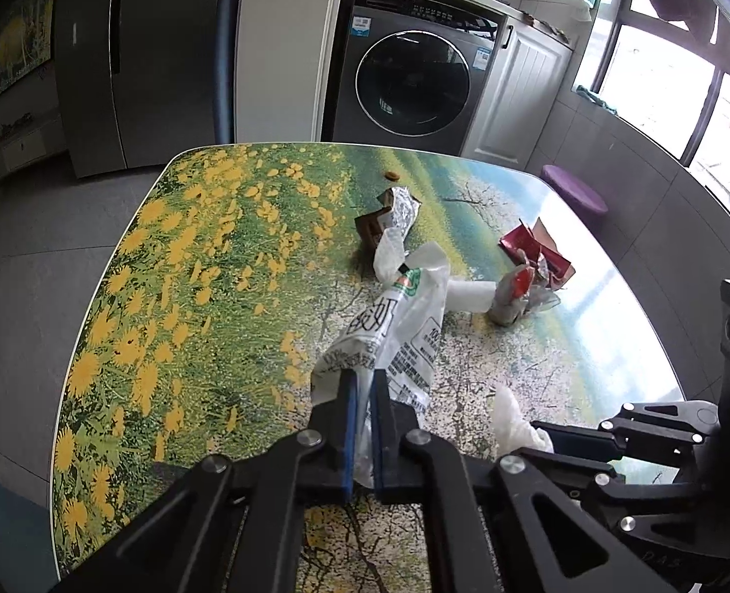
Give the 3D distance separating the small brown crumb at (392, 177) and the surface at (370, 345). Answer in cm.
Around 26.3 cm
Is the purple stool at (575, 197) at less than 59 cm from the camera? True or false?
False
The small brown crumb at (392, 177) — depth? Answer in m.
Around 0.328 m
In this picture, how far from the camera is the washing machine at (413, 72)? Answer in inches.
Around 37.5 in
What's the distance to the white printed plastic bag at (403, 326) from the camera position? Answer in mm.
Around 143 mm
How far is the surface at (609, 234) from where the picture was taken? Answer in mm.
Around 897 mm
